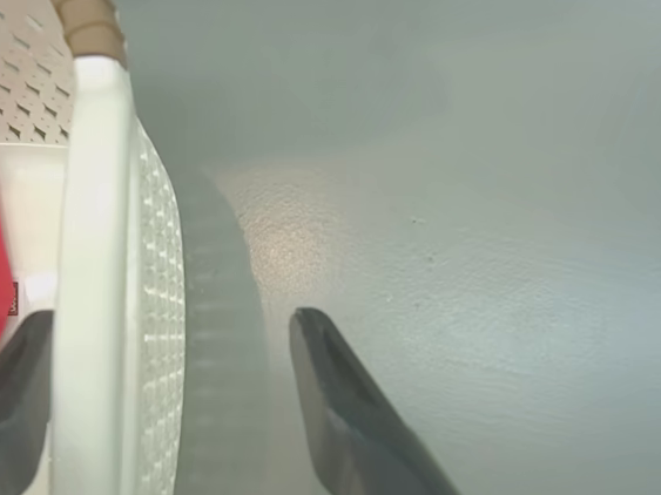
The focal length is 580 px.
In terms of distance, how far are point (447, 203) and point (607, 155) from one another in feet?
0.186

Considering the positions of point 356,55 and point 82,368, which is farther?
point 356,55

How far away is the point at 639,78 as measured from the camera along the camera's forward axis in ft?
0.798

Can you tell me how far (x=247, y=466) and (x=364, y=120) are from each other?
14.7 cm

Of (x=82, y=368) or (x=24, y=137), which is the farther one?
(x=24, y=137)

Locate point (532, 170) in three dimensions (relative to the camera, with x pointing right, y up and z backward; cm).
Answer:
(7.2, 2.7, -23.9)

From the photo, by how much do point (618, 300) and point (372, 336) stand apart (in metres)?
0.085

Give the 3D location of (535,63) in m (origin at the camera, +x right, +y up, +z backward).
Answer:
(0.074, 0.068, -0.246)

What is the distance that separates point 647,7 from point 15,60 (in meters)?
0.225

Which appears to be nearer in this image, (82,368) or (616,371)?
(82,368)

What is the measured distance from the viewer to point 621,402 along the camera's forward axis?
22.6 cm

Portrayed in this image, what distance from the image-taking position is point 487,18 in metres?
0.250

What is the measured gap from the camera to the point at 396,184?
24.1 cm

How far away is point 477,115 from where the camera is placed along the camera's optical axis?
9.60 inches

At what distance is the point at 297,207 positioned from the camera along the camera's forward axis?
9.57 inches

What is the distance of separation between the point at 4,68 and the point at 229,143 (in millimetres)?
95

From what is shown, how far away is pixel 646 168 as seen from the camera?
9.35 inches

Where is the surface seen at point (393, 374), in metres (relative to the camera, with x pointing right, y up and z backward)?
(0.024, -0.049, -0.231)

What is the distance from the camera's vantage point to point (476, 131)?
24.3cm

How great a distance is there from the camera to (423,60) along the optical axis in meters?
0.249

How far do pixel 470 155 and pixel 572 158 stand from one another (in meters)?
0.035
